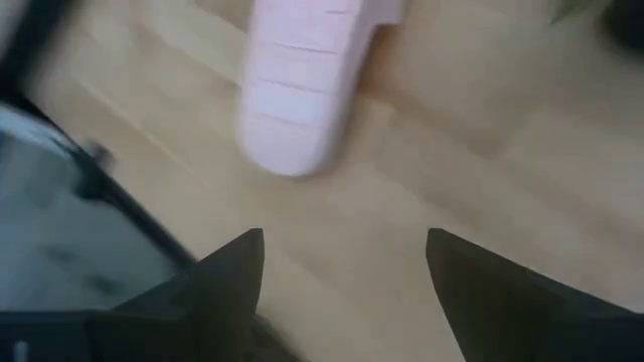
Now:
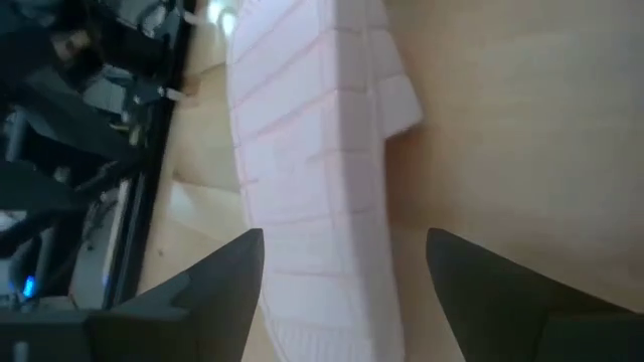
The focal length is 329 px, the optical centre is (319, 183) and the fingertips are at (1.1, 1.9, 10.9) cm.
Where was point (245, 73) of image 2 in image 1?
out of view
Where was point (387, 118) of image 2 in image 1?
[383, 9]
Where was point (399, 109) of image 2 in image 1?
[390, 8]
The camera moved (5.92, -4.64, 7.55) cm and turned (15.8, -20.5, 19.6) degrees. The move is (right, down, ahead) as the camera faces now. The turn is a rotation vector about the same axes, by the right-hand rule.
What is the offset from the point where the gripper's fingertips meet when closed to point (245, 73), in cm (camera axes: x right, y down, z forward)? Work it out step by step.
In image 1: out of view, so can't triangulate
Estimated depth ≈ 18.7 cm
Right of the camera = (x - centre x) · depth / focal length = (245 - 319) · 18.7 / 329 = -4.2 cm
Down from the camera = (y - centre y) · depth / focal length = (73 - 183) · 18.7 / 329 = -6.3 cm
From the fingertips = (right, down, depth) - fingertips = (-4.2, -6.3, 18.7) - (1.1, 1.9, 10.9) = (-5.3, -8.2, 7.8) cm
Is that point where the fingertips would close? no
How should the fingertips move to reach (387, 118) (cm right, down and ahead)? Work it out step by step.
In image 1: (383, 9)
Lens distortion: small
Without the rotation = (383, 9) rotated by (-15.8, 20.5, -19.6) degrees = (452, 69)
Parallax in x = 452 - 387 = 65 px
Pixels from centre = 452 - 319 = 133 px
Depth = (focal length · move right - pixels from centre · move ahead) / parallax = (329 · 5.92 - 133 · 7.55) / 65 = (1947.68 - 1004.15) / 65 = 943.53 / 65 = 14.5 cm
Right of the camera = (x - centre x) · depth / focal length = (387 - 319) · 14.5 / 329 = 3.0 cm
Down from the camera = (y - centre y) · depth / focal length = (118 - 183) · 14.5 / 329 = -2.9 cm
From the fingertips = (right, down, depth) - fingertips = (3.0, -2.9, 14.5) - (1.1, 1.9, 10.9) = (1.9, -4.8, 3.6) cm
Is that point where the fingertips would close? no
